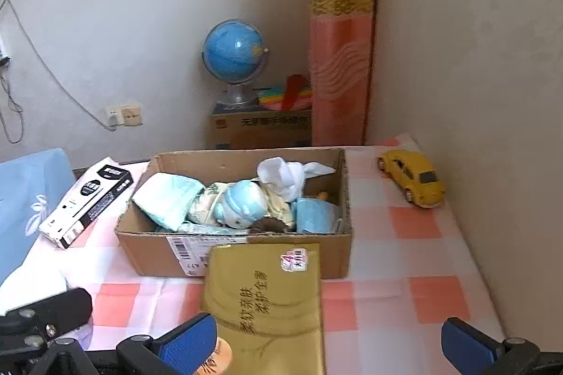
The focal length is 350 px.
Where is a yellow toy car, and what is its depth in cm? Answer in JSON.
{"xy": [408, 168], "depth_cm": 42.7}
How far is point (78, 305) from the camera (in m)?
0.127
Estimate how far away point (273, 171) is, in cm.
33.7
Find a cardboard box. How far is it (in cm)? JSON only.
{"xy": [171, 255], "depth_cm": 30.9}
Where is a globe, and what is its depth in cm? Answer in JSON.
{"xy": [234, 54], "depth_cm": 92.4}
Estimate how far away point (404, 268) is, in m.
0.356
